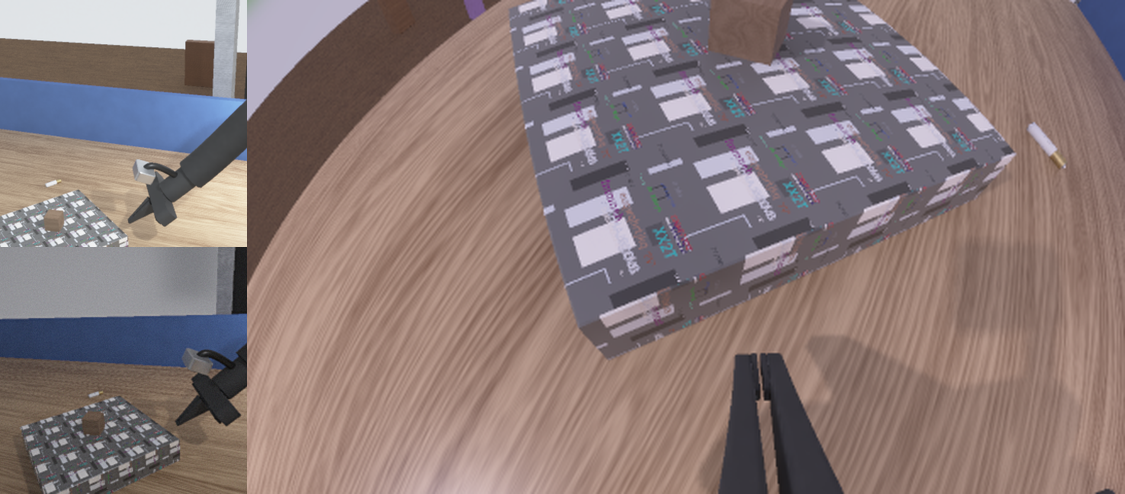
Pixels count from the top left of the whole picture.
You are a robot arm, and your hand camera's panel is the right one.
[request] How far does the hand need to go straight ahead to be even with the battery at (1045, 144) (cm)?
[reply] 16.4 centimeters
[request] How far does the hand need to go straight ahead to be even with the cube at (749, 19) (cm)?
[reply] 9.4 centimeters
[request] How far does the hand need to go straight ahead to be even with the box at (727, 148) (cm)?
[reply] 6.0 centimeters
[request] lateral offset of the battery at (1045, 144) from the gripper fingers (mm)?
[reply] right: 250 millimeters
